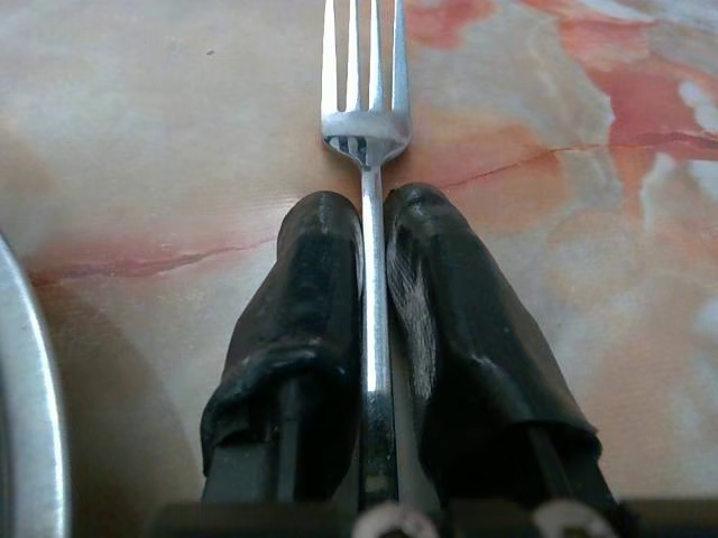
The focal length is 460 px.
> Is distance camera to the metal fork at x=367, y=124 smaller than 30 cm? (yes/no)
yes
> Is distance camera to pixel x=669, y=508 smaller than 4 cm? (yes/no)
no
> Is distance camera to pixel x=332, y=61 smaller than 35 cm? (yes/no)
yes
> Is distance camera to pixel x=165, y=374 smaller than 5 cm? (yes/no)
no
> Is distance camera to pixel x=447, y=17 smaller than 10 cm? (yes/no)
no
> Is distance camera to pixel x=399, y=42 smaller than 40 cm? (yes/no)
yes
